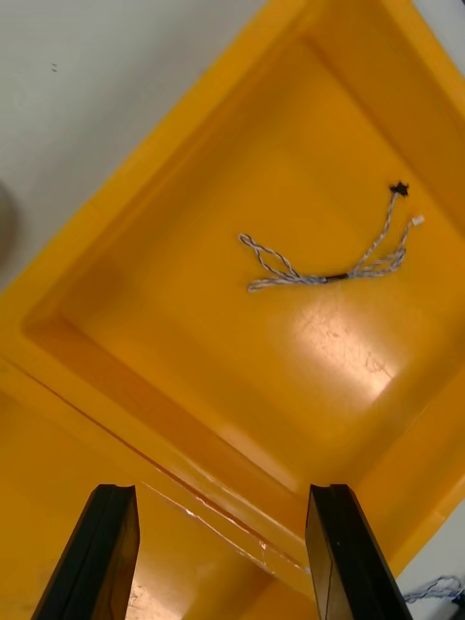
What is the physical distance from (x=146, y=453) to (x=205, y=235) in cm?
15.4

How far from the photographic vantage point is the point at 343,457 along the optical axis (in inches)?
13.41

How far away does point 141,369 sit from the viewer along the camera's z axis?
0.938 ft

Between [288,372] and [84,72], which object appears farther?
[288,372]

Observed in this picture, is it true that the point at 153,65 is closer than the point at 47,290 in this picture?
No

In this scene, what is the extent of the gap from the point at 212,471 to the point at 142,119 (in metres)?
0.24

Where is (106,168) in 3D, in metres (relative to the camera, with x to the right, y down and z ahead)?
(-0.087, -0.097, 0.260)

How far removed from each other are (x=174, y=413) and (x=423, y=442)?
22.4 centimetres

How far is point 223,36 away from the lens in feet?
0.87

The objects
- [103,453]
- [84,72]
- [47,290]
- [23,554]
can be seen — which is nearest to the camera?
[47,290]

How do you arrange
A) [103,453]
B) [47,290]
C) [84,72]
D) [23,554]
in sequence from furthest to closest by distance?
[23,554]
[84,72]
[103,453]
[47,290]

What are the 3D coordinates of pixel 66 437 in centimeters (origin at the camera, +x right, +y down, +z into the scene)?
(-12.4, 9.5, 28.1)

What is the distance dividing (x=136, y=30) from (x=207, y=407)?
272 millimetres

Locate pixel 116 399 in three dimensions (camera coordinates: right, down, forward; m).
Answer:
(-0.070, 0.053, 0.227)

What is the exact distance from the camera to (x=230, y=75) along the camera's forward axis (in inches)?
8.14

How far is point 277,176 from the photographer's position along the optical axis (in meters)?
0.29

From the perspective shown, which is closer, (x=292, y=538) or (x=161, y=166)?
(x=161, y=166)

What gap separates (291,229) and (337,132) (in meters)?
0.08

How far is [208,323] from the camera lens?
29.2cm

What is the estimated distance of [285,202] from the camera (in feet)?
0.96

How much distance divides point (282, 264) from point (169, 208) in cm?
9.5

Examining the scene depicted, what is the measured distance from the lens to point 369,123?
29.7 cm

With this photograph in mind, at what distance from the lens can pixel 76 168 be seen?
25.6 cm
